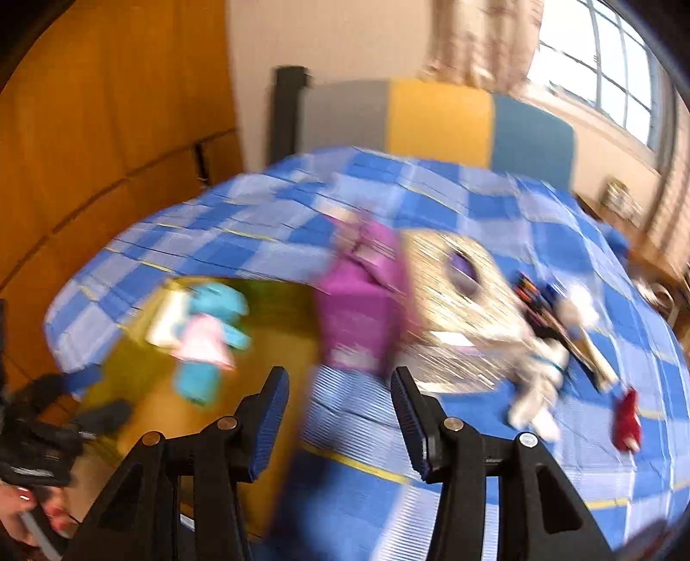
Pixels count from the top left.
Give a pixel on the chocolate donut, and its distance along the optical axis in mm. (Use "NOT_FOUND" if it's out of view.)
NOT_FOUND

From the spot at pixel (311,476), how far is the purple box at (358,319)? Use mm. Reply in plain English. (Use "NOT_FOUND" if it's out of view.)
They're about 150 millimeters apart.

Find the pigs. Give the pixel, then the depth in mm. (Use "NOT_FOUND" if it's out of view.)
NOT_FOUND

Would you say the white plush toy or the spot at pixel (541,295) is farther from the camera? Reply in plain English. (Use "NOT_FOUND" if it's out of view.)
The more distant is the spot at pixel (541,295).

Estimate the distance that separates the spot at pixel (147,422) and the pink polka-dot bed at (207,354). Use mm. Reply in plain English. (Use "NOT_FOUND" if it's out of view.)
NOT_FOUND

